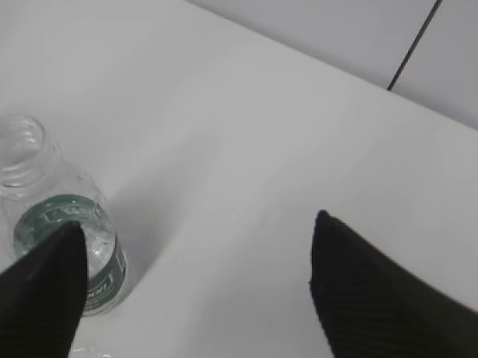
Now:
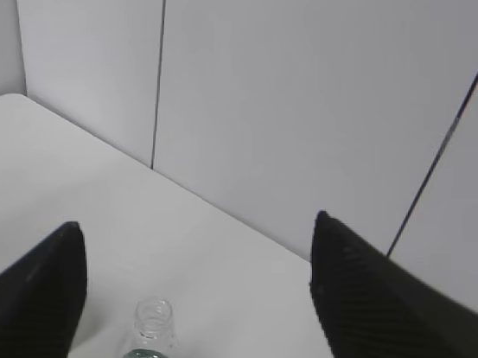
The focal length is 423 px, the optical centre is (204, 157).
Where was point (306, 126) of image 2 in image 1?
out of view
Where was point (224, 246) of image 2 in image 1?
[196, 53]
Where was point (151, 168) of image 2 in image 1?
out of view
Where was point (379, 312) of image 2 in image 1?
on the gripper
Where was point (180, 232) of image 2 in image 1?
[135, 40]
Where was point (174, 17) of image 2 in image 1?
out of view
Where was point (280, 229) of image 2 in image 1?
[271, 20]
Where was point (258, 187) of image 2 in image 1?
out of view
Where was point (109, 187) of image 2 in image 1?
out of view
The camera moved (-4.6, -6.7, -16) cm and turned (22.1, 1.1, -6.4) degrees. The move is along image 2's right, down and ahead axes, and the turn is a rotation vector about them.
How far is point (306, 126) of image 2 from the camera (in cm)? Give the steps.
Same point in image 1: out of view, so can't triangulate
Depth by eye ≈ 55.1 cm
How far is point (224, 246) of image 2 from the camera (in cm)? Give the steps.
Same point in image 1: (196, 53)
Lens distortion: small
With the camera's turn undone = (196, 53) rotated by (-22.1, -1.1, 6.4) degrees = (190, 218)
Shift in x = 190 - 224 = -34 px
Pixels from centre = 190 - 204 = -14 px
Depth = (focal length × move right - pixels from centre × move ahead) / shift = (423 × (-4.6) - (-14) × (-16)) / (-34) = (-1945.8 - 224) / (-34) = -2169.8 / (-34) = 63.8 cm
